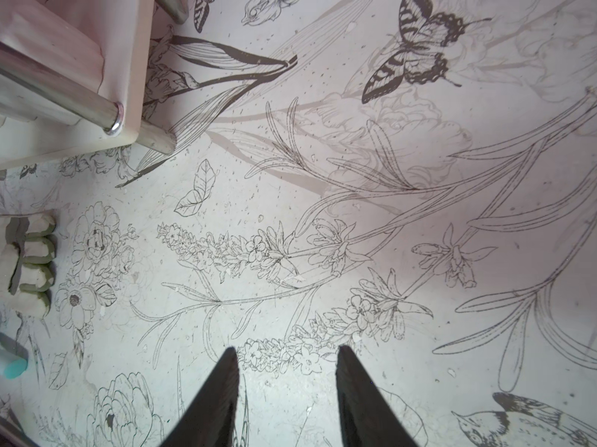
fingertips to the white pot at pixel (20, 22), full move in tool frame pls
Left 21.6 centimetres, up 13.0 centimetres and forward 18.2 centimetres
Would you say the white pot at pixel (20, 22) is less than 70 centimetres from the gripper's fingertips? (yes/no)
Yes
